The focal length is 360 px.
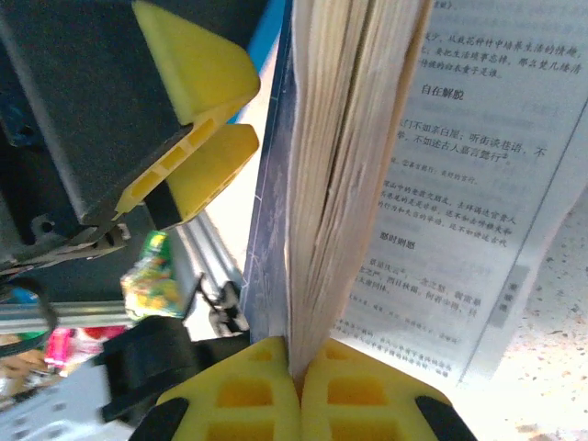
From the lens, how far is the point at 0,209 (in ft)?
0.297

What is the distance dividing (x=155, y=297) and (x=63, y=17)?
0.486 meters

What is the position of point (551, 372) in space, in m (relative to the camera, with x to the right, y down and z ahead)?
(0.147, 0.085, 0.204)

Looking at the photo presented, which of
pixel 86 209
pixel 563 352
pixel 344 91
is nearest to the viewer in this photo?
pixel 344 91

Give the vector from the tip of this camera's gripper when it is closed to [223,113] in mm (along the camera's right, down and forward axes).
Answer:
(-23, -68, 16)

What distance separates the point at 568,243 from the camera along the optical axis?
0.205 meters

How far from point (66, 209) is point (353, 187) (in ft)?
0.252

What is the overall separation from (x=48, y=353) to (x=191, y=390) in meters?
0.730

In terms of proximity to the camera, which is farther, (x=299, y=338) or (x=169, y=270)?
(x=169, y=270)

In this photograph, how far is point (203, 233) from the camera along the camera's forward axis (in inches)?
20.21

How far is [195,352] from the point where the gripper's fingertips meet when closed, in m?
0.258

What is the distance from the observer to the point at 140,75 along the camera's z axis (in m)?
0.091

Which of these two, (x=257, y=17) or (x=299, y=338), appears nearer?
(x=299, y=338)

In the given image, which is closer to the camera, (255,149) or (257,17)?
(255,149)

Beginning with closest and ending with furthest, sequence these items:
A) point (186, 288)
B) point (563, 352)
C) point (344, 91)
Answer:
point (344, 91), point (563, 352), point (186, 288)

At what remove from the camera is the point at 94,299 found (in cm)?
63.3

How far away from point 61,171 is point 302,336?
7.2cm

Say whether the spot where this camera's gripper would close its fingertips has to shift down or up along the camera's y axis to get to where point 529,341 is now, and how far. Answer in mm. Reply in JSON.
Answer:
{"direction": "down", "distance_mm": 36}

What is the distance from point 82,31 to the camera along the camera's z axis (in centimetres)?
8.9

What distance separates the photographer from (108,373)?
0.960 ft

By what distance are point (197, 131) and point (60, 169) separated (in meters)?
0.037

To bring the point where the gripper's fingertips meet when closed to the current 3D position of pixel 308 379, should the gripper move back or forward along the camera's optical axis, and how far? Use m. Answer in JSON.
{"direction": "back", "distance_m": 0.024}

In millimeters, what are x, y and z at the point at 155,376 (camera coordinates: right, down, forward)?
(-112, 122, 287)

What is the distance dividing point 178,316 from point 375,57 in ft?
1.681

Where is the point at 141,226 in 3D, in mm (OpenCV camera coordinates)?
(-256, 4, 598)

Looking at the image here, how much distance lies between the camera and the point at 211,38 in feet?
0.346

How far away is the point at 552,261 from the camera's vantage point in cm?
21.0
